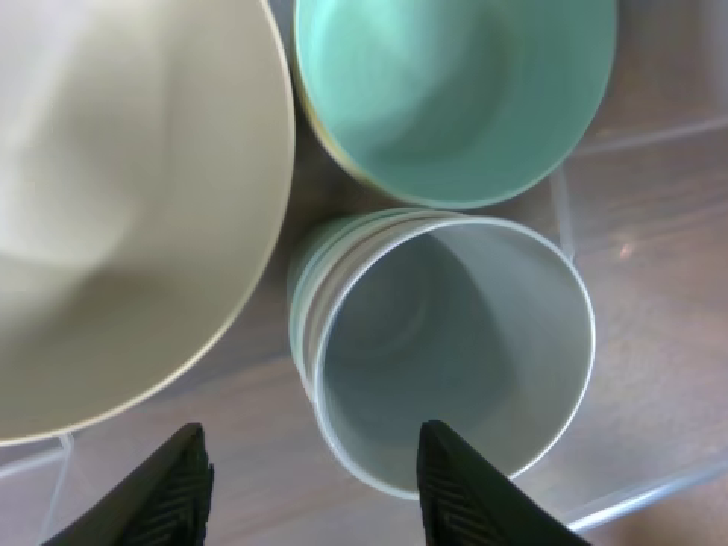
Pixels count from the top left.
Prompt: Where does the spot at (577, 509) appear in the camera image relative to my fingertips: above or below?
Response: below

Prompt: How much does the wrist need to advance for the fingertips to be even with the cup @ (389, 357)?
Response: 5.2 in

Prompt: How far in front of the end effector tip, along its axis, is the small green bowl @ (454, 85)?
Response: 6.5 in

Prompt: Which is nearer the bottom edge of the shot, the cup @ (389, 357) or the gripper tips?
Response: the gripper tips

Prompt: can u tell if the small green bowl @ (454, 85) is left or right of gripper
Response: right

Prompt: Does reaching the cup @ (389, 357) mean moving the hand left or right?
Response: right

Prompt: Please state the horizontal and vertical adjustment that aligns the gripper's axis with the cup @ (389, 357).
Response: 1.4 in to the right, then 2.9 in down

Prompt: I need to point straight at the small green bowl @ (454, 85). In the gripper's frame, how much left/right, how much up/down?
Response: 2.4 in to the right, then 2.0 in up

